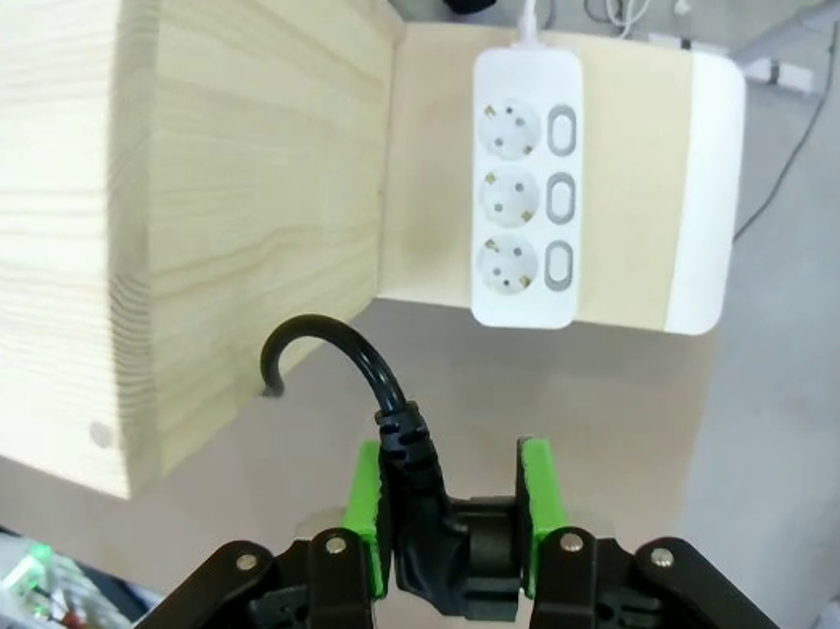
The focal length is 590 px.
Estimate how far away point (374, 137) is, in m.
0.359
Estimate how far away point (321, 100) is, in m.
0.257
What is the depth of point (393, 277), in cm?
41.5
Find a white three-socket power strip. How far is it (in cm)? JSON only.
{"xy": [530, 98], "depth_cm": 34.1}
